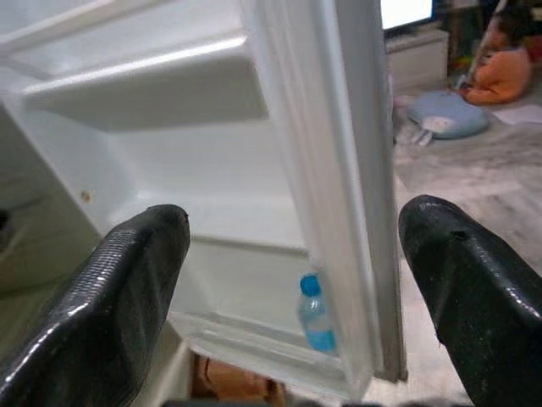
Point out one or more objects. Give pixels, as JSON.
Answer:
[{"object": "blue cap", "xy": [310, 285]}]

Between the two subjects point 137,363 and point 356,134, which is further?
point 356,134

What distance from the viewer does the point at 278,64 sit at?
248 mm

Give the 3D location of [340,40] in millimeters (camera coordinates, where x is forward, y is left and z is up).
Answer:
(285, -56, 136)

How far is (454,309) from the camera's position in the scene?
7.5 cm

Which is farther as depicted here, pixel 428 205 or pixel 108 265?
pixel 428 205

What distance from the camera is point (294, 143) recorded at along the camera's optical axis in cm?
29.2

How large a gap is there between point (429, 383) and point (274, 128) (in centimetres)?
81.1

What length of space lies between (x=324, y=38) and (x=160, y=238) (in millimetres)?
255

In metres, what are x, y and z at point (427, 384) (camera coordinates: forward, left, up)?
(0.811, -0.368, -0.429)

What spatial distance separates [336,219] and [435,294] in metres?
0.285

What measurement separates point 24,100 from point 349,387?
1.929ft

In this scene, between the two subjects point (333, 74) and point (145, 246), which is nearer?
point (145, 246)

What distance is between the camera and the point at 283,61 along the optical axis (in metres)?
0.250

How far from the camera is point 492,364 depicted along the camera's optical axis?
6.4 centimetres

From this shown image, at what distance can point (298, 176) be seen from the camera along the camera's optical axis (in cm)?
31.3

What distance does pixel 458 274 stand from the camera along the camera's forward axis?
0.074m

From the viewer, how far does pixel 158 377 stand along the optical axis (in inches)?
28.35
